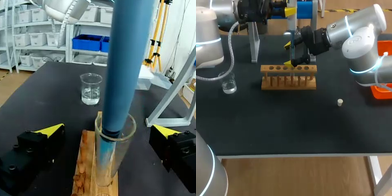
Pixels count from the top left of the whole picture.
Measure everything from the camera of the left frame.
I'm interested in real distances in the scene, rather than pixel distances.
Measure the straight-line distance from point (x=40, y=89) to point (x=90, y=20).
The distance separating point (x=40, y=89) and point (x=90, y=20) is roughly 1.39 m.

Please report the distance between the lens and point (x=158, y=69).
In this image, the depth of point (x=158, y=69) is roughly 2.23 m.

Checking: how far is point (x=17, y=91) from point (x=167, y=34)?
The distance of point (x=17, y=91) from point (x=167, y=34) is about 2.50 m.

What is the distance between the camera and point (x=167, y=34)?
From the lens, point (x=167, y=34) is about 1.82 m away.

What depth does the camera see point (x=96, y=63) at?
The depth of point (x=96, y=63) is 1.76 m.

Who's closer to the camera, point (x=40, y=89) or point (x=90, y=20)?
Of point (x=40, y=89) and point (x=90, y=20), the lower depth value goes to point (x=40, y=89).

Which has more distance from the camera: point (x=99, y=57) or point (x=17, y=91)?
Of point (x=17, y=91) and point (x=99, y=57), the more distant from the viewpoint is point (x=99, y=57).

